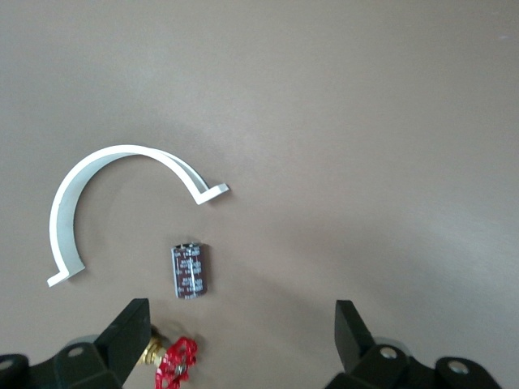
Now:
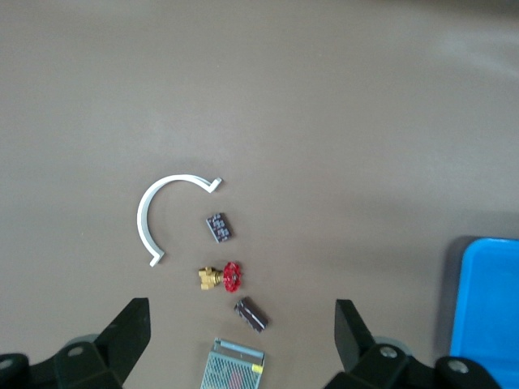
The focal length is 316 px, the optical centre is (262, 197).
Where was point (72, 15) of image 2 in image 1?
out of view
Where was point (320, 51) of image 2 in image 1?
[507, 31]
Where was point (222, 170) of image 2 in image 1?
[236, 173]
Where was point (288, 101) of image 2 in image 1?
[404, 100]
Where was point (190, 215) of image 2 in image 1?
[150, 226]
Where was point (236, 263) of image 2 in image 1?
[194, 341]
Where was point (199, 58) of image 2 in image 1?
out of view
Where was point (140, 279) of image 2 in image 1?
[29, 293]
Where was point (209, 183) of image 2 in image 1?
[204, 187]
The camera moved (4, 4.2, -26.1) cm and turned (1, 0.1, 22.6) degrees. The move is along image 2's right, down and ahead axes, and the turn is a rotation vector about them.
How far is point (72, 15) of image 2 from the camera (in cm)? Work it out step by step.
Match in image 1: out of view, so can't triangulate
Depth by eye: about 56.2 cm
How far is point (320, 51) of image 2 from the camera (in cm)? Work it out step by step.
Match in image 1: (507, 31)
Lens distortion: small
Without the rotation = (507, 31) rotated by (-1, -0.1, -22.6) degrees = (423, -42)
Shift in x = 423 - 320 = 103 px
Pixels from centre = 423 - 262 = 161 px
Depth = (focal length * move right - pixels from centre * move ahead) / shift = (316 * 4 - 161 * (-26.1)) / 103 = (1264 - (-4202.1)) / 103 = 5466.1 / 103 = 53.1 cm
